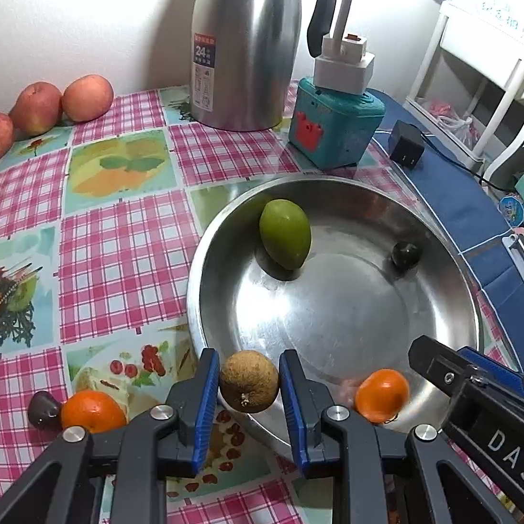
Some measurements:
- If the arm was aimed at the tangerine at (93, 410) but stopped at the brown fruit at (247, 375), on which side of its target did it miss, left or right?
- right
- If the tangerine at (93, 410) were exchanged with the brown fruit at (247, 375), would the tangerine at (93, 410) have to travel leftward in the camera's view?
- no
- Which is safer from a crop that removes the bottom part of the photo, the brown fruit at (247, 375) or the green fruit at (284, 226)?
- the green fruit
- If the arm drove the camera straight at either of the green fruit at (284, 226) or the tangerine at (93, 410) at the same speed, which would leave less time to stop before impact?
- the tangerine
